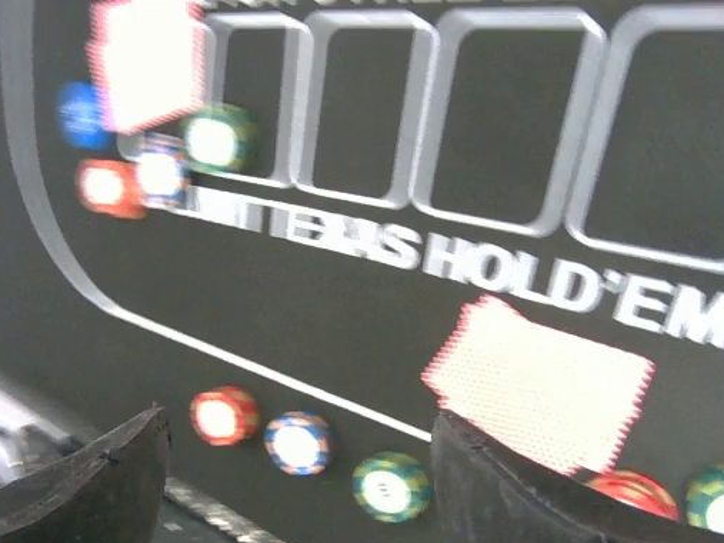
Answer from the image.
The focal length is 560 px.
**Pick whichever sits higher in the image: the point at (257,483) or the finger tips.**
the finger tips

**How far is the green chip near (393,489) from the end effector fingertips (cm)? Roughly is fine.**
20

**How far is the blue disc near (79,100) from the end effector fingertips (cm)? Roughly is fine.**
39

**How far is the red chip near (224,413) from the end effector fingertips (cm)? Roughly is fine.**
25

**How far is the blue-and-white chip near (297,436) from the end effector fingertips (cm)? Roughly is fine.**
21

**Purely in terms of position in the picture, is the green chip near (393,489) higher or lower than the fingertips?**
lower

